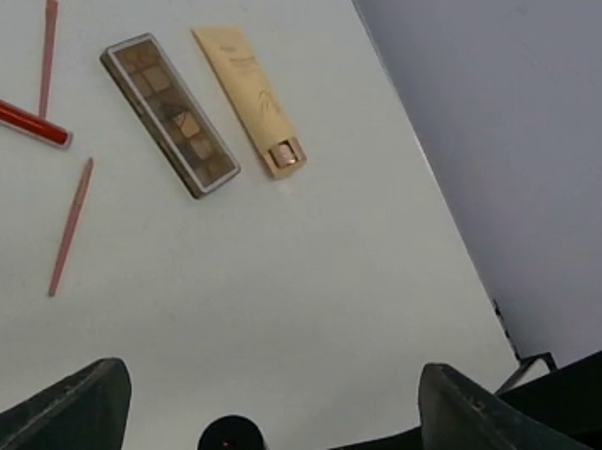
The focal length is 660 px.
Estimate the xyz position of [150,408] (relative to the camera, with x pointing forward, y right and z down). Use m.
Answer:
(0.425, -0.099, 0.121)

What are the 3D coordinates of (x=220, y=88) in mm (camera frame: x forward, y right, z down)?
(575, -69, -115)

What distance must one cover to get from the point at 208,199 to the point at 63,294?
148 millimetres

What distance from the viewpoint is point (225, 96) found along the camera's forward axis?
0.574 m

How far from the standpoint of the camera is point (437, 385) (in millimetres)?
132

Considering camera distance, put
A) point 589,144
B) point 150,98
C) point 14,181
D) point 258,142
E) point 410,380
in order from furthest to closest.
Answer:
point 589,144 > point 410,380 > point 258,142 > point 150,98 > point 14,181

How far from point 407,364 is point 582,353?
0.277 m

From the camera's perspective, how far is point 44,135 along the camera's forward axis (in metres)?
0.441

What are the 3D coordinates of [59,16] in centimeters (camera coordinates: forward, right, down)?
(49.0, -17.4, -15.0)

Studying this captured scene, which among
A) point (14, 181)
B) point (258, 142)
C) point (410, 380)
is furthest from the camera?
point (410, 380)

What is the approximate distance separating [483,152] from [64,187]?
50.9 centimetres

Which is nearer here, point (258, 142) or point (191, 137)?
point (191, 137)

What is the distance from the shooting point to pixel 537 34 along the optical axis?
0.721 meters

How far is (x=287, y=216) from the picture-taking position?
57.6cm

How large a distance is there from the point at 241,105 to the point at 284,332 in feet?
0.638

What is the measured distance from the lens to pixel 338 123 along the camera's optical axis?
0.672 metres

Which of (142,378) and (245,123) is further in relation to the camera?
(245,123)

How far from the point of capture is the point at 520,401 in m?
0.173

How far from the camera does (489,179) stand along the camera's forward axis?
78.8cm

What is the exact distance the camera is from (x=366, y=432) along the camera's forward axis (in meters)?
0.549

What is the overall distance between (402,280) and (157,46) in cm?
31.3

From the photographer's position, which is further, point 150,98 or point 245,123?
point 245,123

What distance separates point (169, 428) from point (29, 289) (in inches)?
5.02
